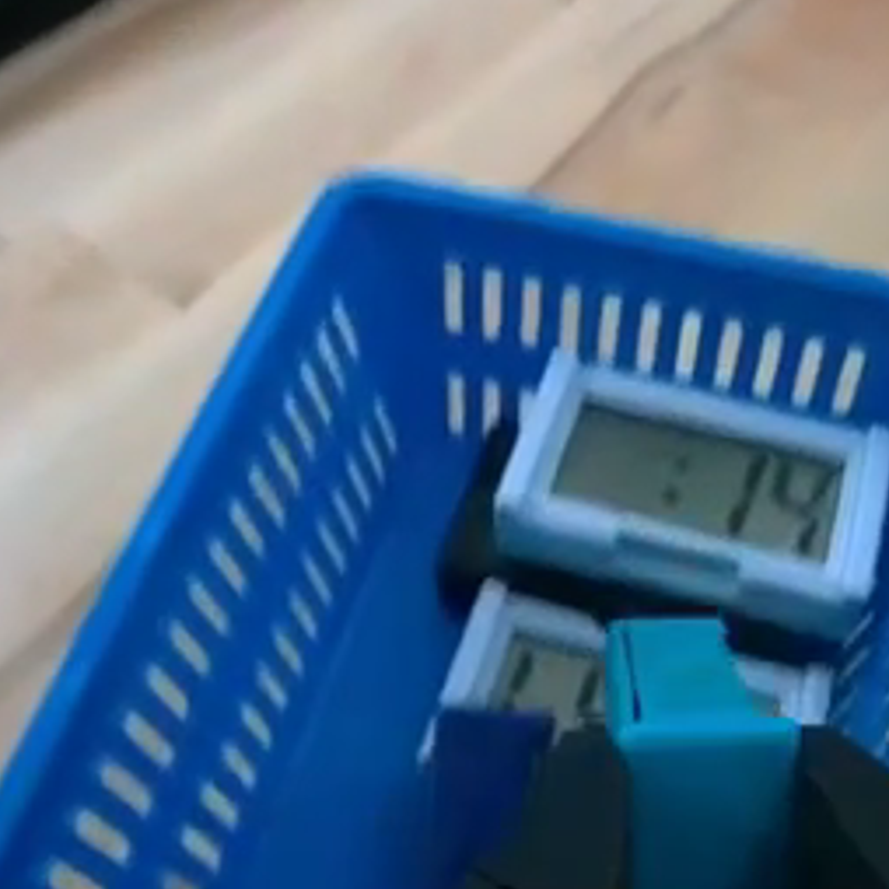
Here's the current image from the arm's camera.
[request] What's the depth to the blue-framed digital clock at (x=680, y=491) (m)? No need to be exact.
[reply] 0.19
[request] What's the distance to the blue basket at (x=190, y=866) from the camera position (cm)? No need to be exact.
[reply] 17
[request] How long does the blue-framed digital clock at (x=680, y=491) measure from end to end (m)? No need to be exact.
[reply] 0.06
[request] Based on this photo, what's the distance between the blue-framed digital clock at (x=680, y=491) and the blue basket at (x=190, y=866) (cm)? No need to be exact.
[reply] 10
